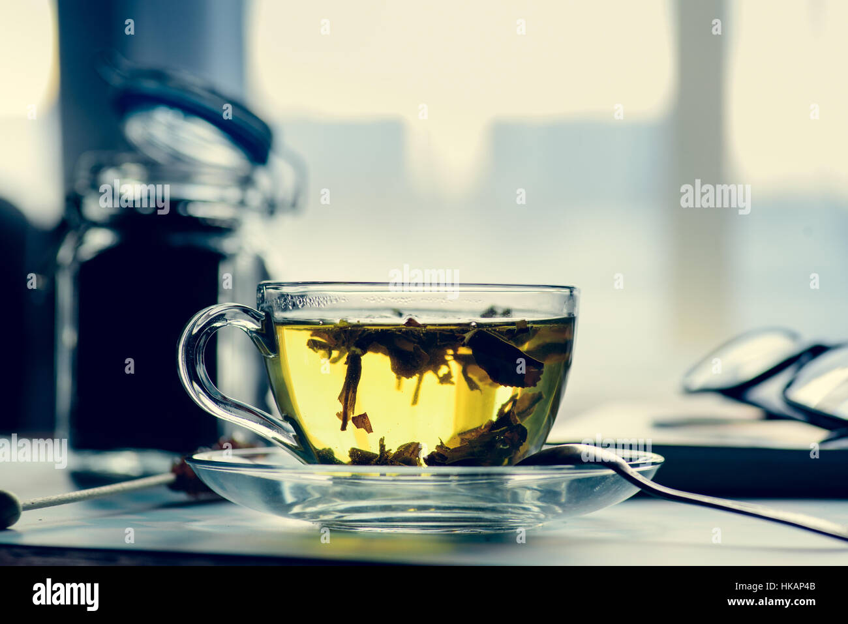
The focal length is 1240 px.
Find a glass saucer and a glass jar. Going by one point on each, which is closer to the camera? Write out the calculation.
Glass saucer: pixel (415, 491), depth ≈ 34.0 cm
Glass jar: pixel (158, 274), depth ≈ 51.3 cm
Comparison: 34.0 < 51.3
Answer: glass saucer
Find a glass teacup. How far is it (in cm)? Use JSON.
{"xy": [398, 370], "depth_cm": 37.0}
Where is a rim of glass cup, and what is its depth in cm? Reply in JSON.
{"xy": [389, 285], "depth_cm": 37.1}
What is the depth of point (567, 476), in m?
0.346
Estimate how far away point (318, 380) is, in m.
0.379
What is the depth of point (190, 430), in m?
0.501
